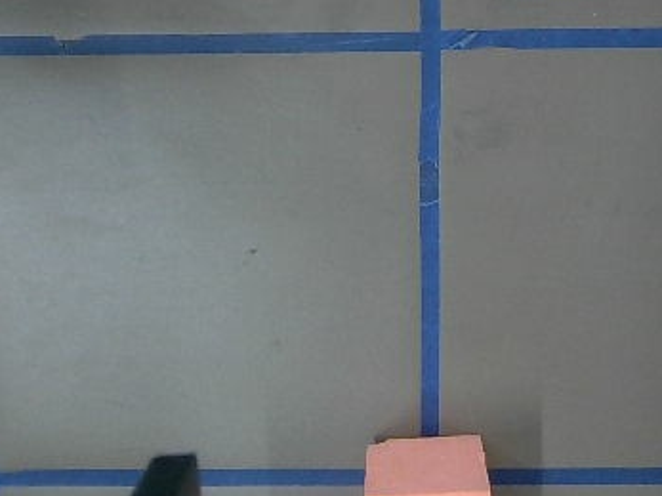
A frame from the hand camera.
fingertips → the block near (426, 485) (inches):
11.5
